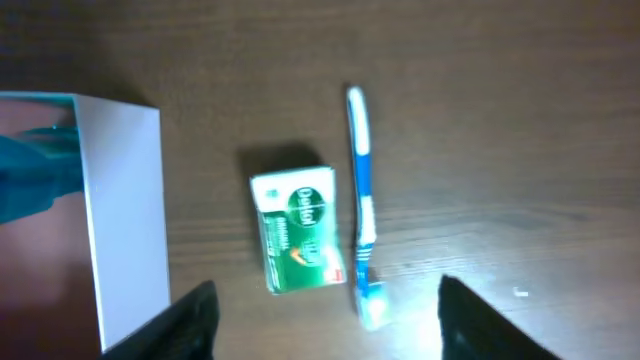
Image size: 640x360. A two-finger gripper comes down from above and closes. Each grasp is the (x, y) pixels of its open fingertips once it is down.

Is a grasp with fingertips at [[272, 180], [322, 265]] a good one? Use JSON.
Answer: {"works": false, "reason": "too_narrow"}

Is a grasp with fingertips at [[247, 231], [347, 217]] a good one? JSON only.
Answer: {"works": true}

